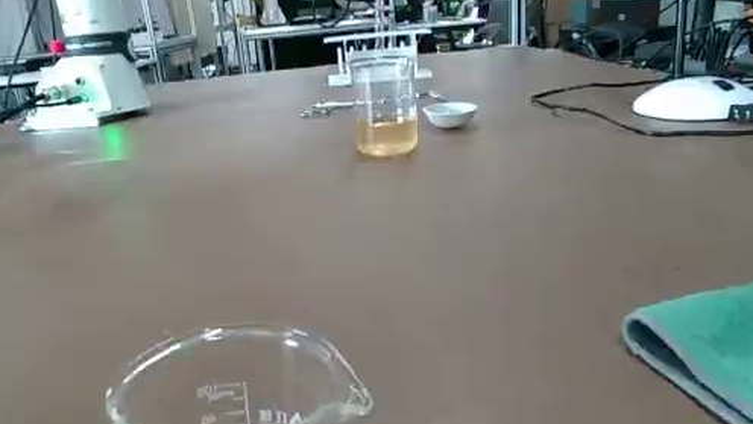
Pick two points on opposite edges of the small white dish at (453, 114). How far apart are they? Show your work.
Actual size ≈ 5.8 cm
Opposite edges: (427, 115), (474, 115)
Size in pixels = 474 - 427 = 47 px
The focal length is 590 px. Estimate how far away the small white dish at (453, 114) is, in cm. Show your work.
Distance = focal length × actual size / size in pixels = 590 × 5.8 / 47 = 72.8 cm
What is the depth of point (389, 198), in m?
0.51
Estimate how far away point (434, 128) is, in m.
0.77
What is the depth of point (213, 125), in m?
0.93
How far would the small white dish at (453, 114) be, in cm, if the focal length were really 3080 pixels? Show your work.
Distance = focal length × actual size / size in pixels = 3080 × 5.8 / 47 = 380.1 cm
